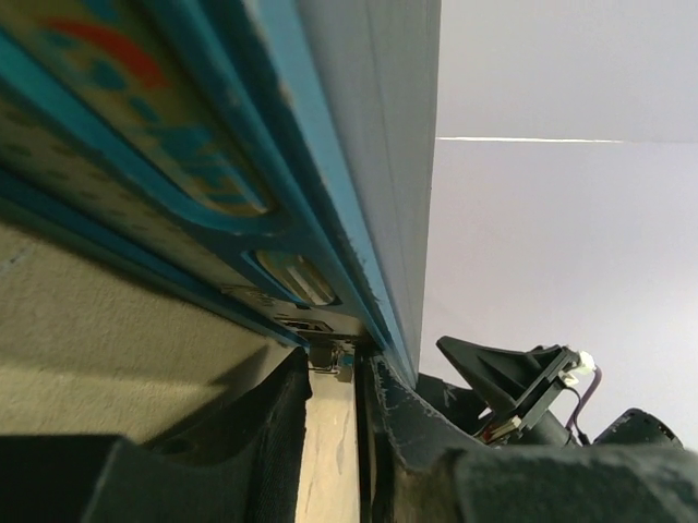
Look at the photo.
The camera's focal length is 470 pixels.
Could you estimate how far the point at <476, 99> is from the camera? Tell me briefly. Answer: The point at <476, 99> lies at roughly 0.68 meters from the camera.
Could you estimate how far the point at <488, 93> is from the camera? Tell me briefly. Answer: The point at <488, 93> lies at roughly 0.66 meters from the camera.
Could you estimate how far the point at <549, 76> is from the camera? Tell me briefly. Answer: The point at <549, 76> lies at roughly 0.61 meters from the camera.
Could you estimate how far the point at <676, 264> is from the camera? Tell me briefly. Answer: The point at <676, 264> lies at roughly 0.65 meters from the camera.
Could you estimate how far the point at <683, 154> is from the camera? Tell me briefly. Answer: The point at <683, 154> lies at roughly 0.70 meters from the camera.
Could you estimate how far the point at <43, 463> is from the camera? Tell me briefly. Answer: The point at <43, 463> lies at roughly 0.03 meters from the camera.
